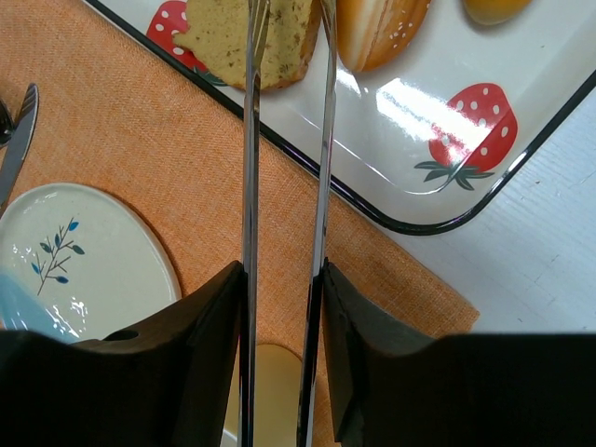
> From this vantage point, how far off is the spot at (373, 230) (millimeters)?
roughly 226 mm
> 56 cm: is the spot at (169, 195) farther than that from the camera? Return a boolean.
false
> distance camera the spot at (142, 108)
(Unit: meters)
roughly 0.262 m
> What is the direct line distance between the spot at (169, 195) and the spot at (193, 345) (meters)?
roughly 0.219 m
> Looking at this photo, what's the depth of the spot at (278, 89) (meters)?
roughly 0.238 m
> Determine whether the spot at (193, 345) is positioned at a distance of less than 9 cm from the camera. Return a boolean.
true
